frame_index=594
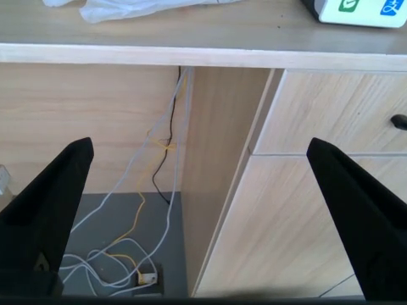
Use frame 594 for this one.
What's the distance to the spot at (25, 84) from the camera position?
80.5 centimetres.
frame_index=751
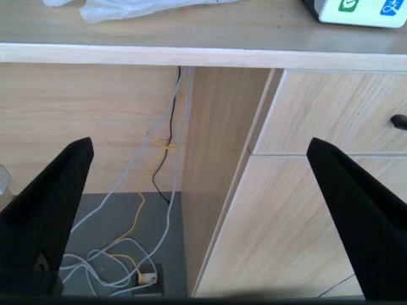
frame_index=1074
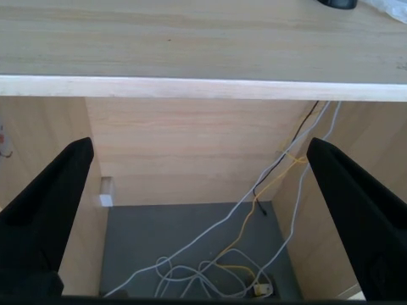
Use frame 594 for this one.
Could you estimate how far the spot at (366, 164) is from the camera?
48.3 centimetres.
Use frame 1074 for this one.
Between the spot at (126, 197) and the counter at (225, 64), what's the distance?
100.8 centimetres.
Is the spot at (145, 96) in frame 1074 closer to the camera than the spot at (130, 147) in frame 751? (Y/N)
Y.
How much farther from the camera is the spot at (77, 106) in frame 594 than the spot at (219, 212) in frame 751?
34.5 centimetres.
